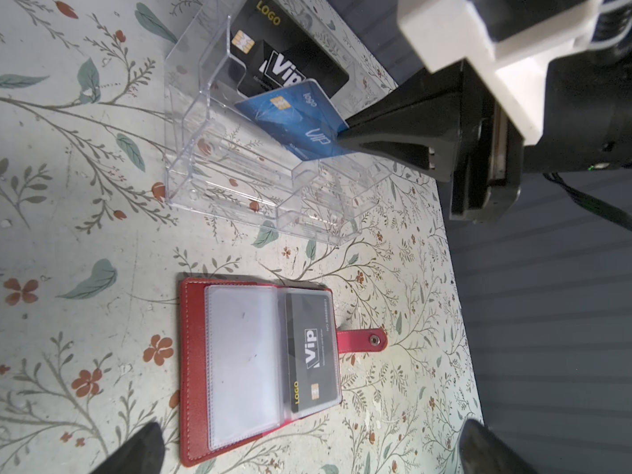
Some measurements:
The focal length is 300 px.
The distance from the fingertips to the blue thin plastic rectangle at (x=289, y=122) is 16.7 cm.
